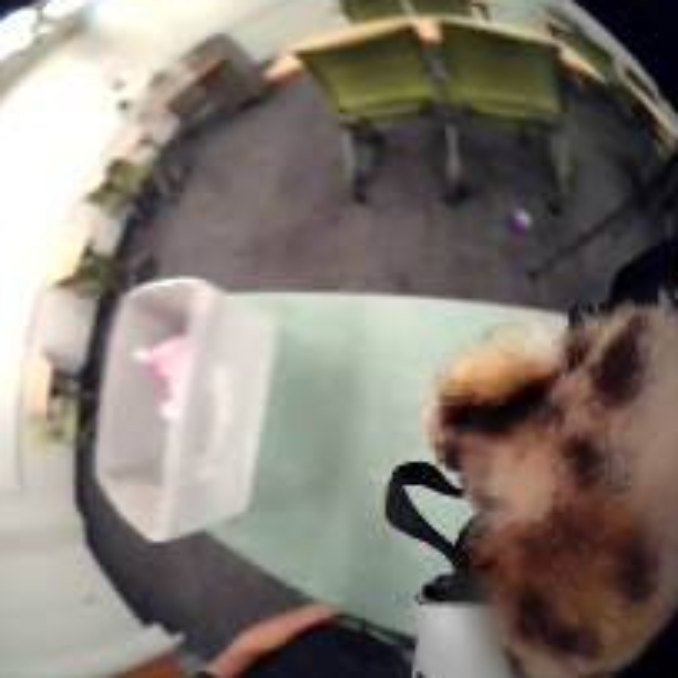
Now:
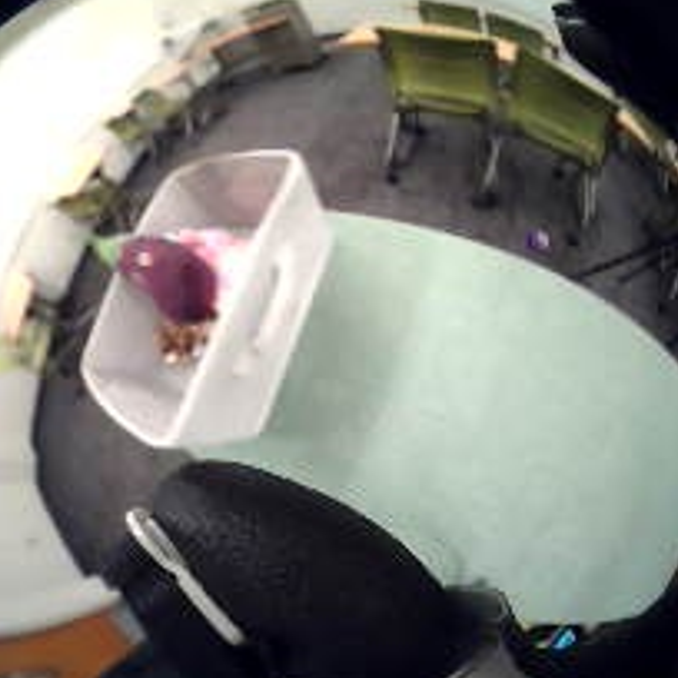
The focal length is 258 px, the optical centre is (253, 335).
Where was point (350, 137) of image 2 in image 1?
[313, 164]
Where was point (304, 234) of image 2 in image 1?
[233, 346]
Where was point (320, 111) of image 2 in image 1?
[280, 143]
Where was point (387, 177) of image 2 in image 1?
[355, 198]
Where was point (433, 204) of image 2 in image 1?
[406, 213]
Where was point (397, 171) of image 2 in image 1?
[363, 188]
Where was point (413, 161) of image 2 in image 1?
[378, 172]
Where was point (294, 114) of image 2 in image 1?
[257, 153]
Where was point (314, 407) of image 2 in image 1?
[282, 484]
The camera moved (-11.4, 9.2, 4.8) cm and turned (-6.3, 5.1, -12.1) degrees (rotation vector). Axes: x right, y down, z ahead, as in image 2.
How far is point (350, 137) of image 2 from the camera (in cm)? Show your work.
Same point in image 1: (313, 164)
Lens distortion: too large to triangulate
Depth: about 132.7 cm
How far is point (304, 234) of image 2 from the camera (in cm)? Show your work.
Same point in image 1: (233, 346)
Lens distortion: small
With the camera's turn undone = (233, 346) rotated by (6.3, -5.1, 12.1) degrees = (211, 311)
Parallax in x = 211 - 304 = -93 px
Pixels from centre = 211 - 253 = -42 px
Depth = (focal length * move right - pixels from centre * move ahead) / parallax = (258 * (-11.4) - (-42) * 4.8) / (-93) = (-2941.2 - (-201.6)) / (-93) = -2739.6 / (-93) = 29.5 cm
